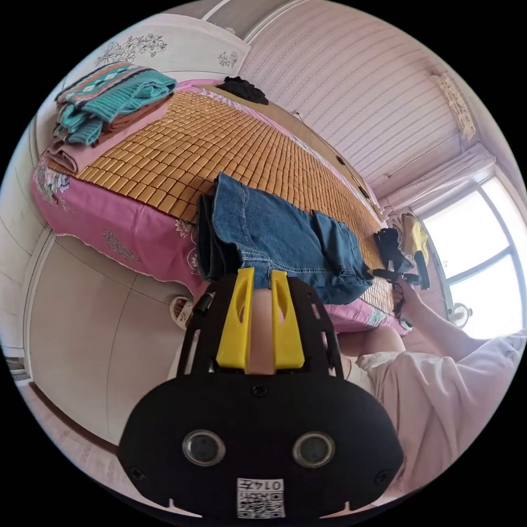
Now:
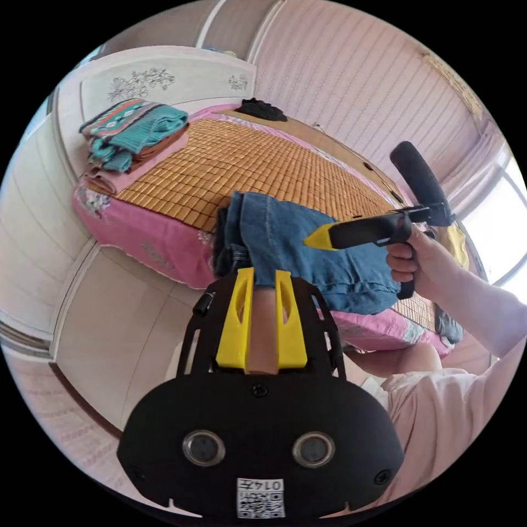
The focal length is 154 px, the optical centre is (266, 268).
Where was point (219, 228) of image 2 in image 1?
[202, 219]
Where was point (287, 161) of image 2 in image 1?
[269, 147]
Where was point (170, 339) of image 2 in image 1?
[140, 338]
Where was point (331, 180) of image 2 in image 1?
[308, 171]
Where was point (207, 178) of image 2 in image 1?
[185, 157]
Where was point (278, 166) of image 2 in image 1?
[259, 151]
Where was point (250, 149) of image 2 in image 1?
[231, 128]
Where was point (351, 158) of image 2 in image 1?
[326, 150]
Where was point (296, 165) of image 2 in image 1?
[276, 152]
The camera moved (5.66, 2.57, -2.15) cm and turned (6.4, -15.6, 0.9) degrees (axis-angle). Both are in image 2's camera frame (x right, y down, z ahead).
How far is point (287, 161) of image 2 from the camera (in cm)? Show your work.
Match in image 1: (269, 147)
Lens distortion: too large to triangulate
Depth by eye ≈ 58.7 cm
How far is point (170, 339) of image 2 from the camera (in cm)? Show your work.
Match in image 1: (140, 338)
Lens distortion: too large to triangulate
Depth by eye ≈ 61.8 cm
